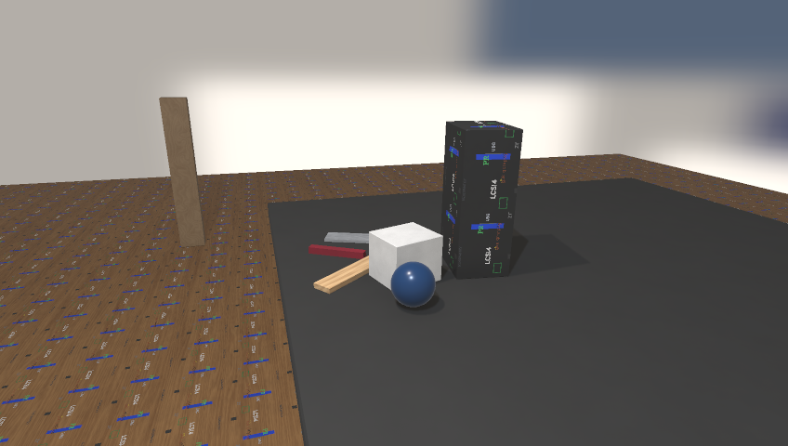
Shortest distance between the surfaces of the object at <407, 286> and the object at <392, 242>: 0.6 cm
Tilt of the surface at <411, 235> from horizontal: 0°
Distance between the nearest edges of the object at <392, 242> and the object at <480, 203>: 2.3 cm
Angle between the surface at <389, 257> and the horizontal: 90°
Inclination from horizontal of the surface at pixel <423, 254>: 90°
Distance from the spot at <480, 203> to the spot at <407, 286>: 16.3 cm
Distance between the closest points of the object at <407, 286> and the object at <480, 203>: 7.0 cm
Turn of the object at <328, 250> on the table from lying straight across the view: 13°
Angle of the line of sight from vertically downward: 71°
